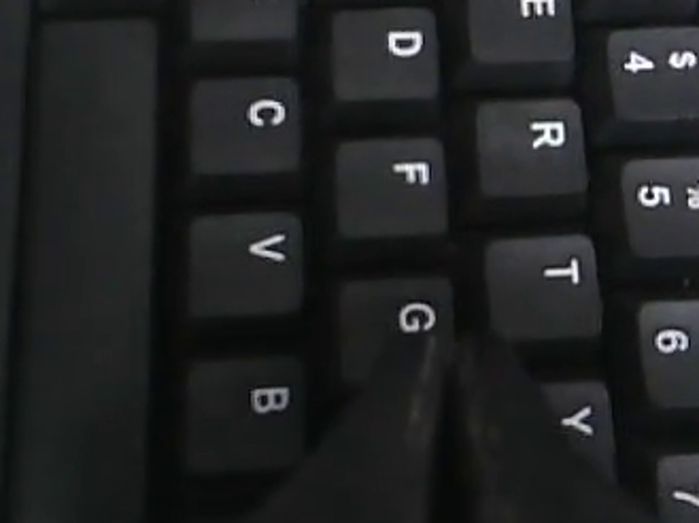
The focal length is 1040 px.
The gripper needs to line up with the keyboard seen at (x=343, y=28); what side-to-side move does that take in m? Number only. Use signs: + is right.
-0.014

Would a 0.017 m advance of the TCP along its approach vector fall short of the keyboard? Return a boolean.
true

